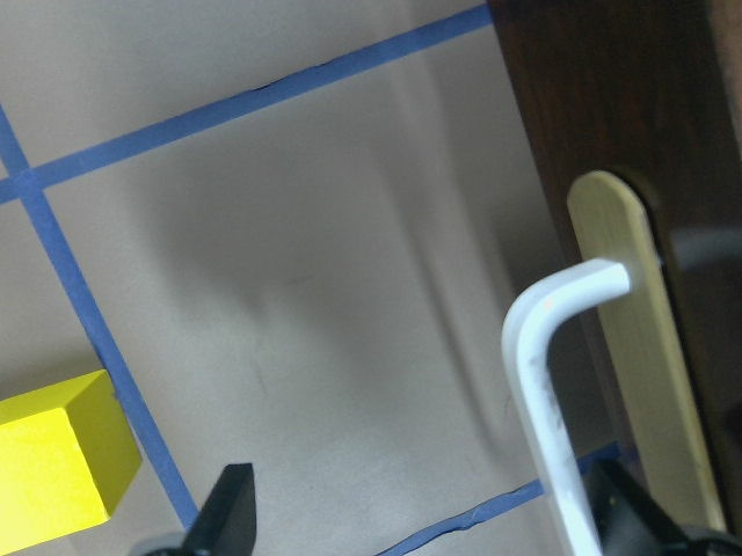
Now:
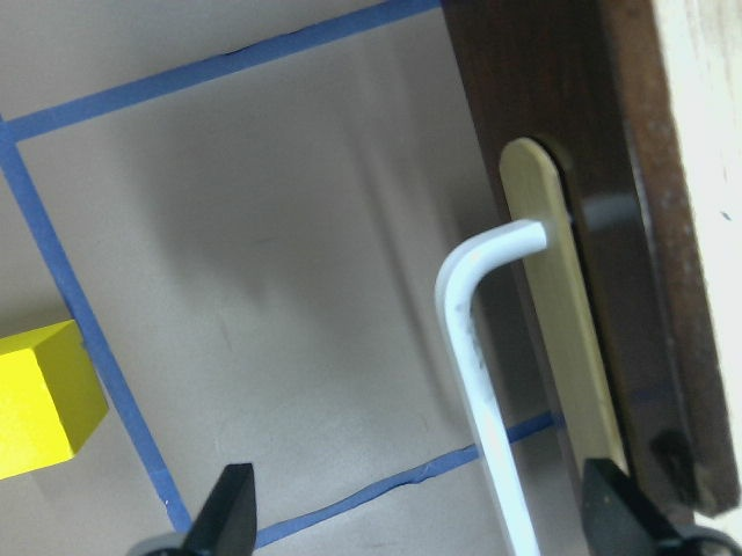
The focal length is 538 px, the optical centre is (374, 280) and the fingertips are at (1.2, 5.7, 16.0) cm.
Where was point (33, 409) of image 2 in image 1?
[66, 470]
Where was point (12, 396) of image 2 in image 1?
[44, 458]
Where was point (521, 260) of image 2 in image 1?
[598, 304]
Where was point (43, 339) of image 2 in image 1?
[74, 395]
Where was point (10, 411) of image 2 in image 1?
[42, 474]
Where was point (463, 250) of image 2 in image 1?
[533, 297]
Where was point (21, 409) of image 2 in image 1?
[54, 471]
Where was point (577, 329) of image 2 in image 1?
[665, 384]
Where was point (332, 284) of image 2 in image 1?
[369, 322]
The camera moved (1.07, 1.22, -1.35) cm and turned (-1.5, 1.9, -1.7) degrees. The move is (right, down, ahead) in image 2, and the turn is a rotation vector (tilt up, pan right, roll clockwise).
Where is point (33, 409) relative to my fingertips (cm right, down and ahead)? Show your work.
In image 1: (66, 470)
Lens distortion: small
Without the rotation = (66, 470) rotated by (1.5, -1.9, 1.7) degrees = (39, 448)
Parallax in y = 448 - 409 = 39 px
Pixels from centre = 448 - 280 = 168 px
Depth = (focal length × move down - pixels from centre × move ahead) / parallax = (538 × 1.22 - 168 × (-1.35)) / 39 = (656.36 - (-226.8)) / 39 = 883.16 / 39 = 22.6 cm
Right of the camera = (x - centre x) × depth / focal length = (33 - 374) × 22.6 / 538 = -14.3 cm
Down from the camera = (y - centre y) × depth / focal length = (409 - 280) × 22.6 / 538 = 5.4 cm
Offset = (right, down, depth) - fingertips = (-14.3, 5.4, 22.6) - (1.2, 5.7, 16.0) = (-15.5, -0.3, 6.6) cm
If I closed now, would that point be between the fingertips? no
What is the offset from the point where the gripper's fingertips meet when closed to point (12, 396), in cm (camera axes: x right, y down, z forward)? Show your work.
In image 1: (44, 458)
Lens distortion: small
Without the rotation = (44, 458) rotated by (1.5, -1.9, 1.7) degrees = (17, 436)
Parallax in y = 436 - 396 = 40 px
Pixels from centre = 436 - 280 = 156 px
Depth = (focal length × move down - pixels from centre × move ahead) / parallax = (538 × 1.22 - 156 × (-1.35)) / 40 = (656.36 - (-210.6)) / 40 = 866.96 / 40 = 21.7 cm
Right of the camera = (x - centre x) × depth / focal length = (12 - 374) × 21.7 / 538 = -14.6 cm
Down from the camera = (y - centre y) × depth / focal length = (396 - 280) × 21.7 / 538 = 4.7 cm
Offset = (right, down, depth) - fingertips = (-14.6, 4.7, 21.7) - (1.2, 5.7, 16.0) = (-15.8, -1.0, 5.7) cm
If I closed now, would that point be between the fingertips? no
